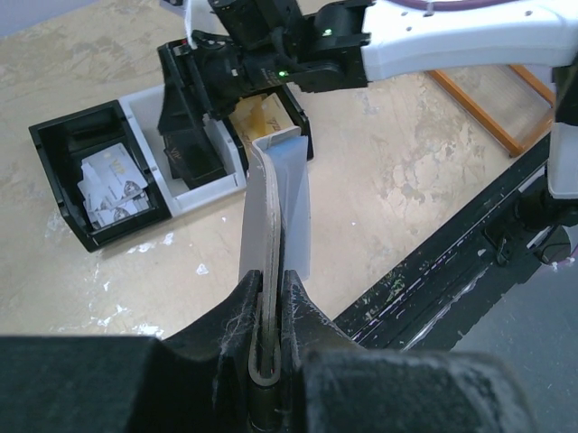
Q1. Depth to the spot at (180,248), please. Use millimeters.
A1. around 526 millimeters

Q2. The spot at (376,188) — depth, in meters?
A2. around 0.612 meters

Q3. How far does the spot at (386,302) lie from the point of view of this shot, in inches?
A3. around 21.9 inches

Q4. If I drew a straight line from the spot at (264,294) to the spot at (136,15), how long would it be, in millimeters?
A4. around 708 millimeters

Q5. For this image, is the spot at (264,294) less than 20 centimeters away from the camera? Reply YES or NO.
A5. YES

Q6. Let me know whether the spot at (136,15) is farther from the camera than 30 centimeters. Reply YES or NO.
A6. YES

